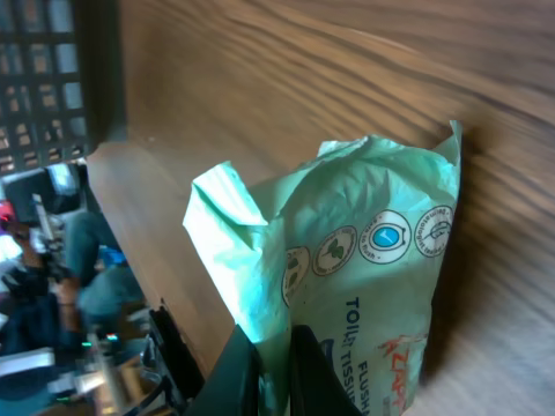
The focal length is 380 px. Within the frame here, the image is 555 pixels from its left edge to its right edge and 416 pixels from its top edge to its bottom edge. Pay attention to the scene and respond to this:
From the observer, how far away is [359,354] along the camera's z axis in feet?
0.36

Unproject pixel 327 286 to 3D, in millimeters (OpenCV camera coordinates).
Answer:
(13, 20, 98)

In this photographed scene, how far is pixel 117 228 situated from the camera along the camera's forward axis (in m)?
0.58

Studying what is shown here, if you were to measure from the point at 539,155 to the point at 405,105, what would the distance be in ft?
0.15

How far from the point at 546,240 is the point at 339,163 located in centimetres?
6.5

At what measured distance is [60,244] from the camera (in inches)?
81.86

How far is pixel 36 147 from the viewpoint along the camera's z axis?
1.235ft

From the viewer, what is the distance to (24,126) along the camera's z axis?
361 mm

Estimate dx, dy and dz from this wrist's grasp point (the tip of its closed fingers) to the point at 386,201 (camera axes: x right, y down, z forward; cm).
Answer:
(2.7, -3.6, 0.4)

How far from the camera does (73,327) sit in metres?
1.61

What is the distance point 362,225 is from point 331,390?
0.05 metres

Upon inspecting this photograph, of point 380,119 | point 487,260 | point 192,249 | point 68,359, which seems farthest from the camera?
point 68,359

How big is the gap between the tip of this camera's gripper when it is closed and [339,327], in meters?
0.02

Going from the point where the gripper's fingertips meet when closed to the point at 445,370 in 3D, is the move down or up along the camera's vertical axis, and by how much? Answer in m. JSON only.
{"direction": "down", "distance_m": 0.027}

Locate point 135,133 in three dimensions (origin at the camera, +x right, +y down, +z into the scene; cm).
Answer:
(-15.0, -7.9, 40.0)

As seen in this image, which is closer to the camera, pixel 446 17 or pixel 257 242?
pixel 257 242

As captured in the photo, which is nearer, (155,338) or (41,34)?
(41,34)

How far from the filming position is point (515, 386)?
0.393ft

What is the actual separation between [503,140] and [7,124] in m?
0.40

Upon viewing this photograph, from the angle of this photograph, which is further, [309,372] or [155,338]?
[155,338]

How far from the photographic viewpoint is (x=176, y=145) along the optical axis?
1.022 feet

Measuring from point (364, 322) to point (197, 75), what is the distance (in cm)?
20.8

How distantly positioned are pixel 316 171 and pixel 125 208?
0.47m

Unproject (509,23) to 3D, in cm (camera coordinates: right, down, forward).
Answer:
(6.3, -5.0, 10.0)

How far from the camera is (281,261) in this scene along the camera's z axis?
0.243ft

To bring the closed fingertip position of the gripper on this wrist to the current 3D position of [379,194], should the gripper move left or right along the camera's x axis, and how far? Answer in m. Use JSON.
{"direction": "right", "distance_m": 0.025}

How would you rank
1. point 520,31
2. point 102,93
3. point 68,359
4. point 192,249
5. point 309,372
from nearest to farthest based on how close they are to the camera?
point 309,372
point 520,31
point 192,249
point 102,93
point 68,359
